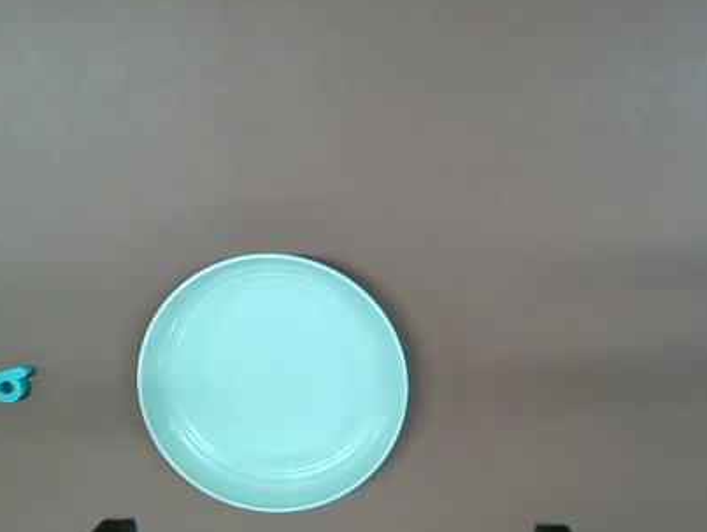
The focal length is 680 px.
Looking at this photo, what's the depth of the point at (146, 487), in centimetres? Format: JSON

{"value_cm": 54.5}

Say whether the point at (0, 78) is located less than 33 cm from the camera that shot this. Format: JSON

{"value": false}

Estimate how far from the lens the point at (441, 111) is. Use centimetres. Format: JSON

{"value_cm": 48.4}

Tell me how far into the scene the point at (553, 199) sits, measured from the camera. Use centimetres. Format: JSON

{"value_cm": 48.9}

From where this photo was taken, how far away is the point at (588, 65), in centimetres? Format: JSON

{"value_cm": 47.3}

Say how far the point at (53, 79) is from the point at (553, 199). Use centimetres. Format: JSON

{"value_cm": 36.8}

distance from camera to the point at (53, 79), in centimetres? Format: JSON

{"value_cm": 49.7}

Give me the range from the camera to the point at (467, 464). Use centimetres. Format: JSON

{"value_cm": 52.4}

